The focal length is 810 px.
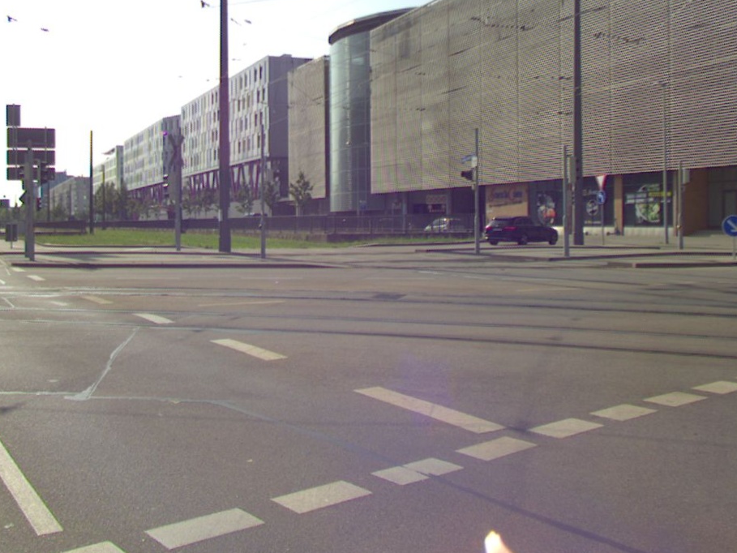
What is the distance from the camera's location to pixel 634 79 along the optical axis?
200ft

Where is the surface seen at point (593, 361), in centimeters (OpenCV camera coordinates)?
(204, 75, 809)

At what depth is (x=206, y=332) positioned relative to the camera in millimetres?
9613

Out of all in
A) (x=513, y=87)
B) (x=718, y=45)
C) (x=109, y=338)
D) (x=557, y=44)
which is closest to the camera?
(x=109, y=338)

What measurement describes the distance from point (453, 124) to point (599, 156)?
19.9 meters

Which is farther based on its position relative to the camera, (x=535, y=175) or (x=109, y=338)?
(x=535, y=175)

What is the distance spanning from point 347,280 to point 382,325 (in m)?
8.49

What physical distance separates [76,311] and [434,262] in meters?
16.2

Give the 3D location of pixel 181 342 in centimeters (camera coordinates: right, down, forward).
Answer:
(-211, 73, 898)

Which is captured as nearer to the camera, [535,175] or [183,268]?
[183,268]

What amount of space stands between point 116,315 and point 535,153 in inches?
2453

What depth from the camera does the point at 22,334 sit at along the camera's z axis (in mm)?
9323

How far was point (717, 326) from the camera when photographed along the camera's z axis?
10.7m

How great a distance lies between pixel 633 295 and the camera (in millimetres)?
14882

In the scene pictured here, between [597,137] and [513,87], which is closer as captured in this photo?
[597,137]

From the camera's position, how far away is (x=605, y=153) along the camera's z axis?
6319 centimetres

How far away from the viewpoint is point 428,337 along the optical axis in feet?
31.0

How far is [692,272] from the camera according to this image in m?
21.8

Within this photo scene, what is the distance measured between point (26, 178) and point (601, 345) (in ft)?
73.7

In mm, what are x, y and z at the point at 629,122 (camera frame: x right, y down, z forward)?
(18274, -10862, 61319)

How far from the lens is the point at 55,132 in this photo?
105 feet

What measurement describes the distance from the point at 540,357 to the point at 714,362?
145 cm

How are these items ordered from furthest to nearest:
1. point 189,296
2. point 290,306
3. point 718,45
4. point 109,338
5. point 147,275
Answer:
point 718,45 → point 147,275 → point 189,296 → point 290,306 → point 109,338
